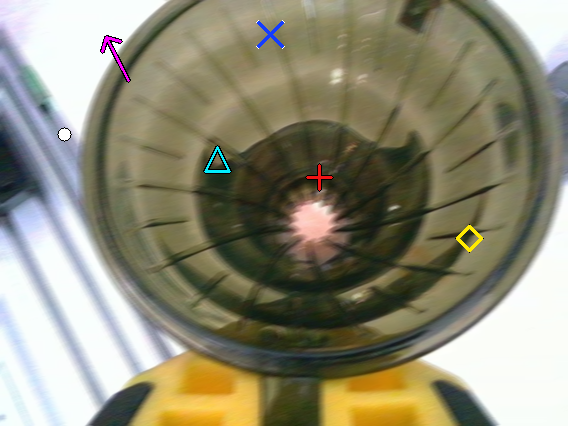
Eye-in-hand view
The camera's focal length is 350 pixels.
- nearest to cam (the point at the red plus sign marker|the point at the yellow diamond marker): The point at the yellow diamond marker.
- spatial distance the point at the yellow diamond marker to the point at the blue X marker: 8.6 cm.
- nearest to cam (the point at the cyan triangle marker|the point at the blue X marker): The point at the blue X marker.
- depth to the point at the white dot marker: 27.1 cm.
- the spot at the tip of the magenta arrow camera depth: 28.7 cm.
